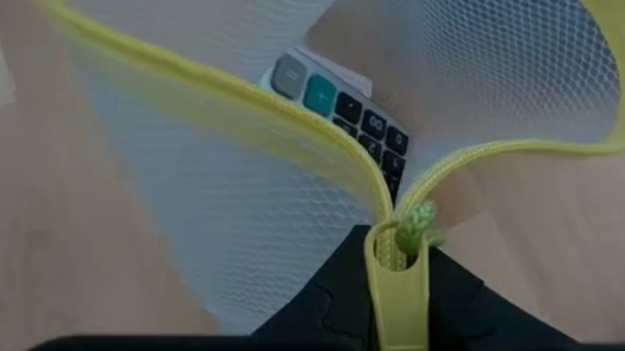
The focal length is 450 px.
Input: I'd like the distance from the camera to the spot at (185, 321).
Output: Approximately 26.9 centimeters.
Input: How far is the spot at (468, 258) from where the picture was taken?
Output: Estimated at 29.0 centimeters.
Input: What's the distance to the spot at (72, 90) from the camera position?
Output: About 30.4 centimeters from the camera.
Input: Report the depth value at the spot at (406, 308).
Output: It's 7.0 centimeters away.
